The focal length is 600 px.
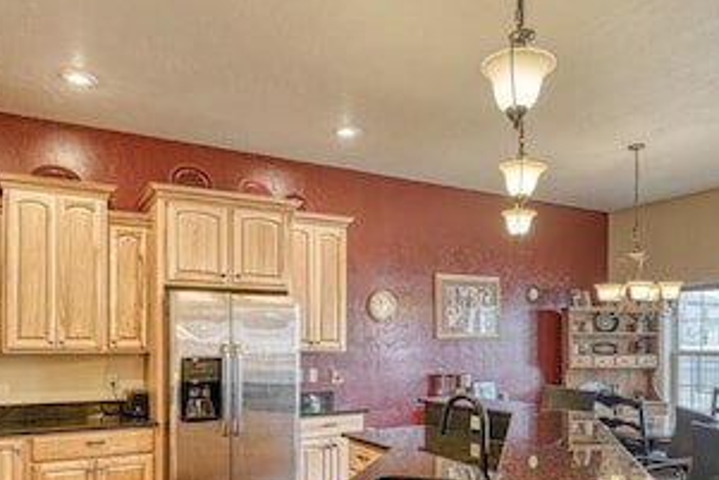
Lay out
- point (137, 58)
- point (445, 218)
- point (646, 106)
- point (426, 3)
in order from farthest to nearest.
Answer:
1. point (445, 218)
2. point (646, 106)
3. point (137, 58)
4. point (426, 3)

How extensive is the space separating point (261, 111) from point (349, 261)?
5.57ft

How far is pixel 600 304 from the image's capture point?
6495mm

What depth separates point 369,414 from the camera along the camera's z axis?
16.8ft

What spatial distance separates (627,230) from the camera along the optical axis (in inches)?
269

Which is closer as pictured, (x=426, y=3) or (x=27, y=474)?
(x=426, y=3)

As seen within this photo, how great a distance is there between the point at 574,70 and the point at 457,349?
3005mm

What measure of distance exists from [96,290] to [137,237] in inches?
17.8

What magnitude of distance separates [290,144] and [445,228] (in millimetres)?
1857

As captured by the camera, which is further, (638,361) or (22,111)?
(638,361)

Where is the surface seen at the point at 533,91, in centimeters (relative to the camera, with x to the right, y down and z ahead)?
(58, -47, 209)

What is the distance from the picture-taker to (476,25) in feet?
9.96

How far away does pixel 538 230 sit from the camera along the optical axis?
6.44 metres

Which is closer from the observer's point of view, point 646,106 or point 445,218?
point 646,106

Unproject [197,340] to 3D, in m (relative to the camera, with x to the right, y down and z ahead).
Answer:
(-1.05, 0.68, 3.87)

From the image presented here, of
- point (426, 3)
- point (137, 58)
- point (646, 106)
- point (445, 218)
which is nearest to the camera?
point (426, 3)

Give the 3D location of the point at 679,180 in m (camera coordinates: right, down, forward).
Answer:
(2.99, -0.51, 5.76)

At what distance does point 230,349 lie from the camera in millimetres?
3921

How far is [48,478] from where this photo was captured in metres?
3.48

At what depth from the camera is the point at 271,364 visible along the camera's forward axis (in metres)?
4.04

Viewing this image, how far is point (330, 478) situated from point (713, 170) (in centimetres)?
426

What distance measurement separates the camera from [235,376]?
388 cm

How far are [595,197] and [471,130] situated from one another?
2544mm
